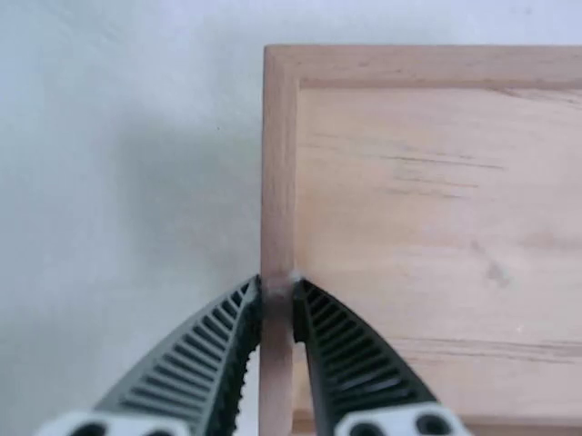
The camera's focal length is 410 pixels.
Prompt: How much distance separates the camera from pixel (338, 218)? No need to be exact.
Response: 14 centimeters

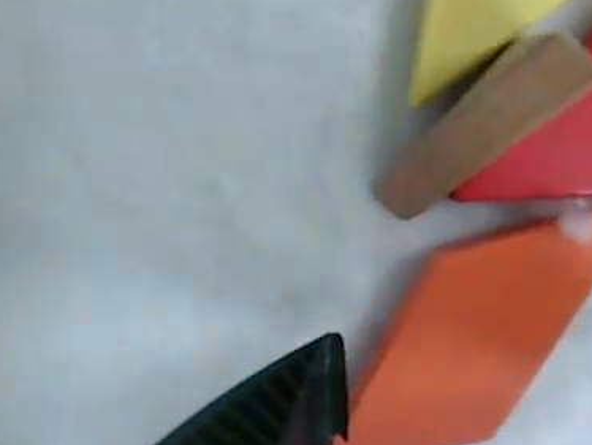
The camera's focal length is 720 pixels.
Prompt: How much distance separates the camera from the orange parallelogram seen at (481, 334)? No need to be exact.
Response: 12 centimeters

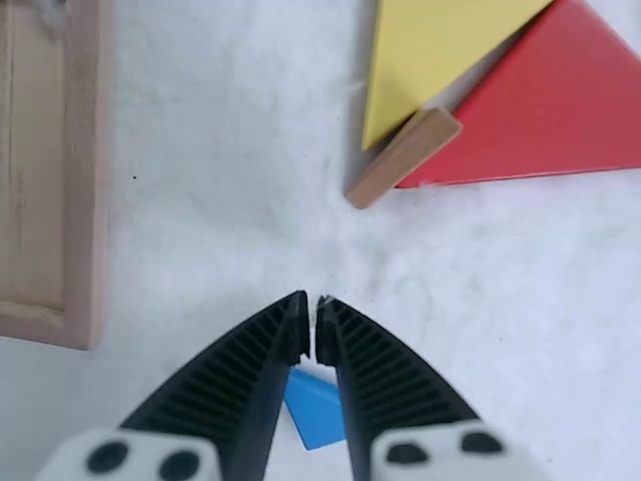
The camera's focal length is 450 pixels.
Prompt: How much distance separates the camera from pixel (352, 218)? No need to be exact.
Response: 15 centimeters

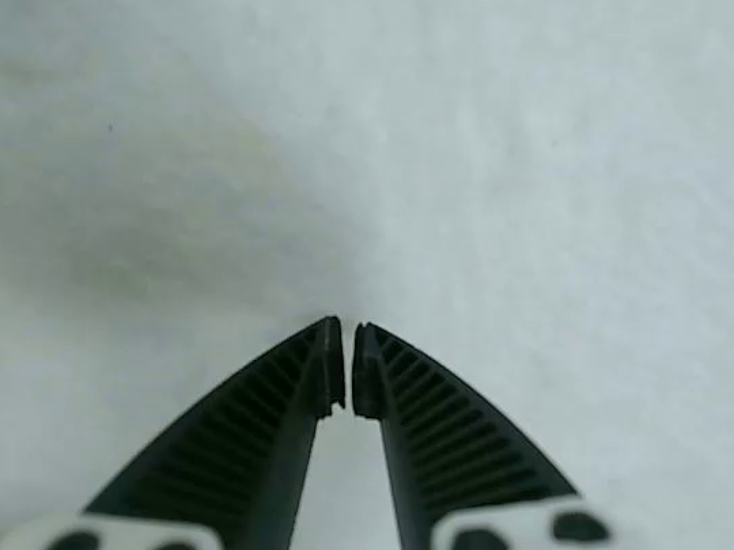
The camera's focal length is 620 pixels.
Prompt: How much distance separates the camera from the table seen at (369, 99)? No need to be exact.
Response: 11 centimeters

